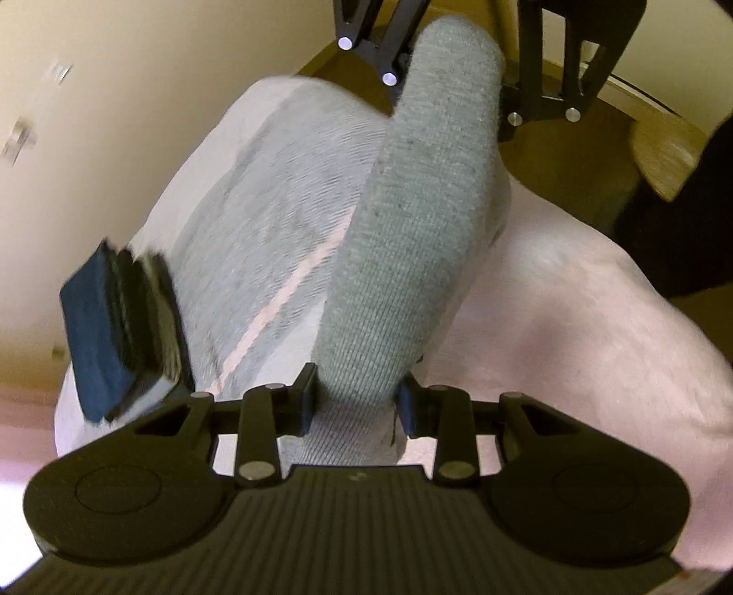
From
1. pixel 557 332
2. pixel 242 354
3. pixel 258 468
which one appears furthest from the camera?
pixel 242 354

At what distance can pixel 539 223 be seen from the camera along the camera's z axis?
378mm

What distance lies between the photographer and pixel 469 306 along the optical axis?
36.6 cm

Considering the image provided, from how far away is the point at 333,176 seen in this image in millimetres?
511

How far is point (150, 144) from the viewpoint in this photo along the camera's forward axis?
119.8cm

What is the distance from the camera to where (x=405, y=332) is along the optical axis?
0.124 meters

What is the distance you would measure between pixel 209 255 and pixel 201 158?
28.9 centimetres

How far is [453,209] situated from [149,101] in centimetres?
154.4

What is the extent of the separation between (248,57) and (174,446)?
5.603 ft

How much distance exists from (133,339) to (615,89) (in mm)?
1669

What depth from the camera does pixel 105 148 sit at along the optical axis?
1.044 metres

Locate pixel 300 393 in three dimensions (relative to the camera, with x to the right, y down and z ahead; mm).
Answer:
(-20, 32, 108)

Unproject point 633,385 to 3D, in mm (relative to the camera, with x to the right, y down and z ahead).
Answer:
(299, 98, 279)

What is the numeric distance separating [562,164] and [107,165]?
6.022 feet

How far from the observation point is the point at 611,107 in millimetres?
959

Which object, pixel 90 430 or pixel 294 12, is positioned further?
pixel 294 12

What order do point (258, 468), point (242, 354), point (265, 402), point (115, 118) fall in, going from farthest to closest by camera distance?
point (115, 118) > point (242, 354) > point (265, 402) > point (258, 468)

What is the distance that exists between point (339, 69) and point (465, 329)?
1.685 metres

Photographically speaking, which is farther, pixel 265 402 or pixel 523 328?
pixel 523 328

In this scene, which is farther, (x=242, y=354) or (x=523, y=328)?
(x=242, y=354)

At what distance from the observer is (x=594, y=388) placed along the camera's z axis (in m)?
0.298

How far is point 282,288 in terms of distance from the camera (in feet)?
1.636

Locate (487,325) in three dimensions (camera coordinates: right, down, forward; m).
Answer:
(0.136, 0.032, 0.352)
